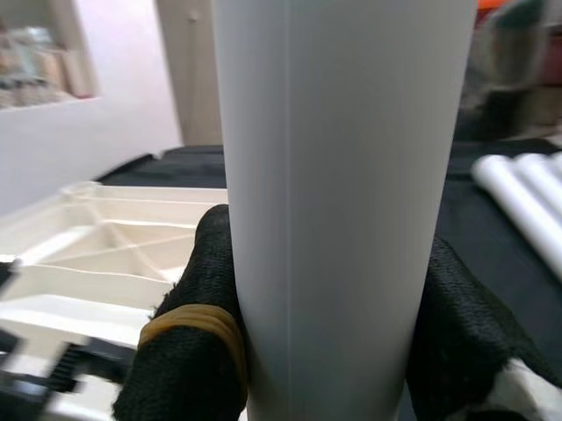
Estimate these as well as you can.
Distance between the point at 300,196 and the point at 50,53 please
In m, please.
approx 1.294 m
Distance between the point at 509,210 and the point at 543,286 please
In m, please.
approx 0.143 m
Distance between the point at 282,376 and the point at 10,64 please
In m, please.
approx 1.245 m
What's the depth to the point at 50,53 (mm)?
About 1050 mm from the camera.
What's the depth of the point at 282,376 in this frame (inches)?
2.4 in from the camera.
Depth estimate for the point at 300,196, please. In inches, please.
Roughly 2.2 in from the viewpoint.
